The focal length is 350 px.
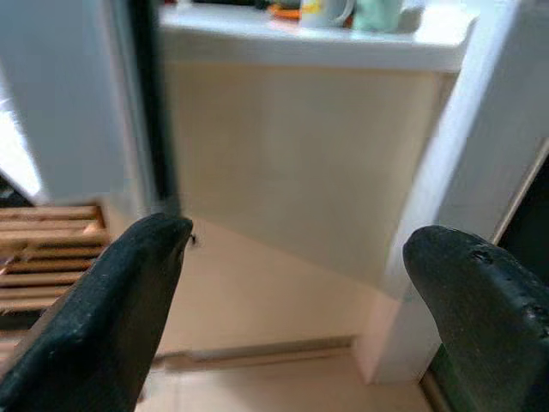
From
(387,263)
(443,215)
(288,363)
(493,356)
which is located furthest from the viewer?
(288,363)

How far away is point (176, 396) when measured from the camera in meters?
0.823

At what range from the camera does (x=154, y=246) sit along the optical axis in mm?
78

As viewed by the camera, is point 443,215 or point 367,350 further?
point 367,350

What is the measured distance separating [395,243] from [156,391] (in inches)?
26.12

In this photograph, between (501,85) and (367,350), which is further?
(367,350)

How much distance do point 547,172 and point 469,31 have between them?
0.245 m

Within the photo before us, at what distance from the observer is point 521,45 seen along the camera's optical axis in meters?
0.422

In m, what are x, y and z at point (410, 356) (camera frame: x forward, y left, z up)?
(0.807, -0.317, -0.359)

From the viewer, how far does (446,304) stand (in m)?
0.084

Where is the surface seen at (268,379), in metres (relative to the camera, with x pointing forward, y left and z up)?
(0.850, 0.014, -0.435)

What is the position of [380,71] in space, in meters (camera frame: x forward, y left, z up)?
(0.486, -0.149, 0.184)

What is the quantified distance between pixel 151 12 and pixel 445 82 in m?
0.440

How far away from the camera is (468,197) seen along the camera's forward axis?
54.4 centimetres

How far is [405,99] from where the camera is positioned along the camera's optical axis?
1.680ft

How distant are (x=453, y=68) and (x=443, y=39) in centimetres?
4.2

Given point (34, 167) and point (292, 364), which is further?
point (292, 364)

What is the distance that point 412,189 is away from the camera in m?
0.602

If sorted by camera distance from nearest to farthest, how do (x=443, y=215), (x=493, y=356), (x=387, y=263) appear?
(x=493, y=356) → (x=443, y=215) → (x=387, y=263)

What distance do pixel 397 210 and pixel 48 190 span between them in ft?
1.765

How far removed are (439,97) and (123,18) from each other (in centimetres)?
45.6

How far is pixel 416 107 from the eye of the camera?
52.0 centimetres

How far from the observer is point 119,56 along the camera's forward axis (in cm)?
23.1
